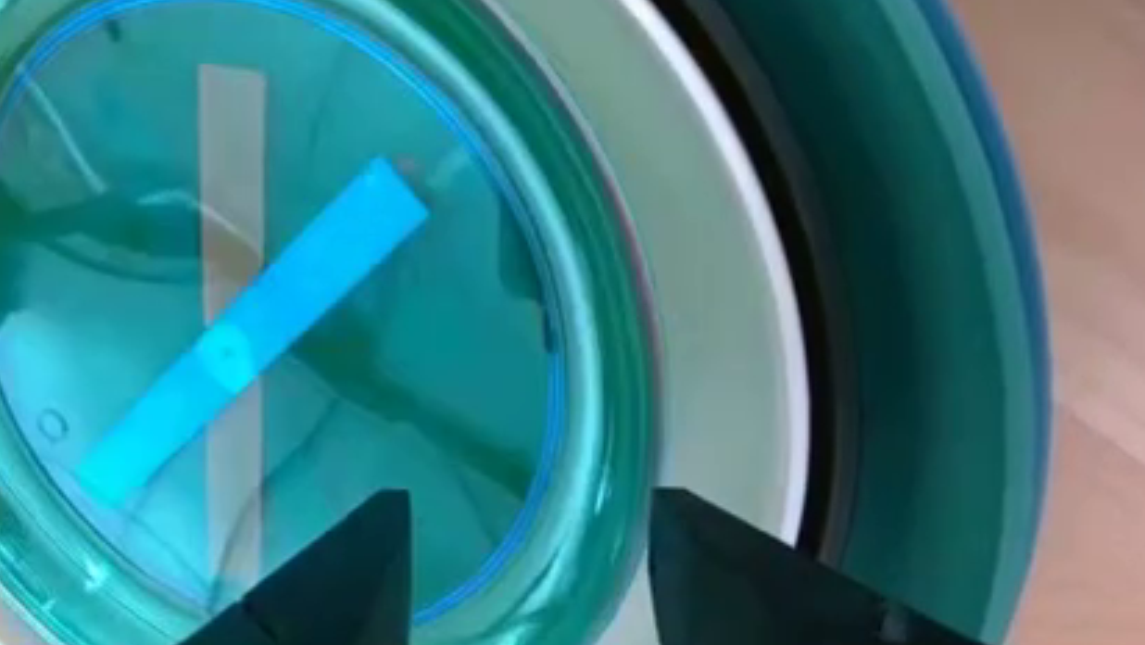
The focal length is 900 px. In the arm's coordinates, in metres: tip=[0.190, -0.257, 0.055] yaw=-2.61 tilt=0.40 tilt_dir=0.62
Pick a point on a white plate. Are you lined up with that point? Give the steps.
White plate: pixel (729, 254)
Where the gripper would land: (590, 421)
Offset right in the image ≈ 0.017 m
Offset up in the image ≈ 0.029 m
Image right, in the arm's axes = (cos(yaw), sin(yaw)) = (cos(-2.61), sin(-2.61)) = (-0.862, -0.507)
Image up, in the arm's axes = (-sin(yaw), cos(yaw)) = (0.507, -0.862)
Move = offset right · image right + offset up · image up = 0.017 · (-0.862, -0.507) + 0.029 · (0.507, -0.862) = (0.000, -0.034) m
Goal = tip + move = (0.190, -0.257) + (0.000, -0.034) = (0.190, -0.291) m
Distance to move = √(0.000² + (-0.034)²) = 0.034 m
Lined up (within 0.02 m)? 0.034 ≥ 0.02, so no
